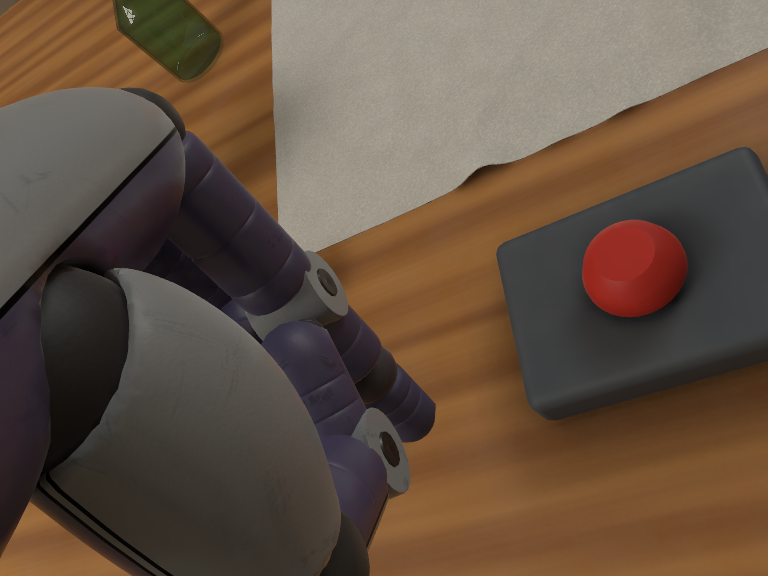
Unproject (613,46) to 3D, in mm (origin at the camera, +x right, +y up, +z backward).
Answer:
(157, 165, -480)

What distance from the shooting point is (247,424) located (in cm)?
8.6

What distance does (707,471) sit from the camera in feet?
1.132

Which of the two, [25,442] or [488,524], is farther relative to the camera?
[488,524]

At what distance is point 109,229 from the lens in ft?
0.301

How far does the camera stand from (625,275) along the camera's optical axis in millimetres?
343

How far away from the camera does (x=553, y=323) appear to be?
0.383m

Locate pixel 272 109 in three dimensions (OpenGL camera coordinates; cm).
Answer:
(-10.6, 17.0, -66.9)

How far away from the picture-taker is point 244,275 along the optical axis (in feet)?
0.474

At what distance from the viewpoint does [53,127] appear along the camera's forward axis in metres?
0.096

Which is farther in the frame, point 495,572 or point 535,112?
point 535,112

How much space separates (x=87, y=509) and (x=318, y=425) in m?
0.062

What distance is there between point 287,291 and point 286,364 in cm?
1.8

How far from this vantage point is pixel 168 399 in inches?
3.13

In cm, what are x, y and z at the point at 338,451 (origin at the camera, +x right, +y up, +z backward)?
(-0.8, -3.0, -13.0)

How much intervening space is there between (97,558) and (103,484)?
0.546 m

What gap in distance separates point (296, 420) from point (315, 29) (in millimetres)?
650

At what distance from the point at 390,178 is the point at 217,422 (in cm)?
47.3

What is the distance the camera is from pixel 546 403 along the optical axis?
36.9 centimetres

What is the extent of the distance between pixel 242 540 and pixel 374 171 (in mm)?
486

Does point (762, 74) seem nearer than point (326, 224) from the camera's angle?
Yes

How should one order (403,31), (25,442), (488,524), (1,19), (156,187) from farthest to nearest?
(1,19) > (403,31) > (488,524) > (156,187) > (25,442)

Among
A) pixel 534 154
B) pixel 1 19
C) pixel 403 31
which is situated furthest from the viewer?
pixel 1 19
